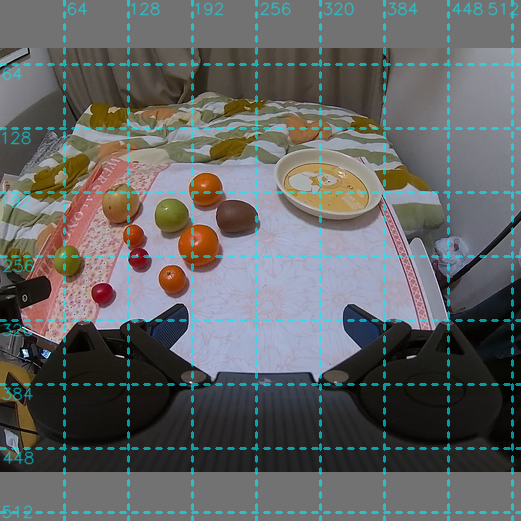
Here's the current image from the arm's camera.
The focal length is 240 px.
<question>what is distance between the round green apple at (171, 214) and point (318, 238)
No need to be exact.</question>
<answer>23 cm.</answer>
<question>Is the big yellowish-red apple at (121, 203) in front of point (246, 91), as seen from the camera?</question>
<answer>Yes.</answer>
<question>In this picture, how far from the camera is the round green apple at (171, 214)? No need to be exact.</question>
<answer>35 cm.</answer>
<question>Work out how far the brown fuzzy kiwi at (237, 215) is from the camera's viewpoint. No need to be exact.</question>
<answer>35 cm.</answer>
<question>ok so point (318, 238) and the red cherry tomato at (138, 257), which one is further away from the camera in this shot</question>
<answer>Point (318, 238).</answer>
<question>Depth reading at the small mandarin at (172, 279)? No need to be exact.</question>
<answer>30 cm.</answer>
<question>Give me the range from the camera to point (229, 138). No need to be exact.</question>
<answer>94 cm.</answer>
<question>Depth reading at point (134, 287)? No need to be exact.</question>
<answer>31 cm.</answer>
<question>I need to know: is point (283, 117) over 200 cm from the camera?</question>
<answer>No.</answer>
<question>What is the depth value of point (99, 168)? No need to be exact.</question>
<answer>48 cm.</answer>
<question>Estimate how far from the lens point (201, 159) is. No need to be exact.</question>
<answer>84 cm.</answer>
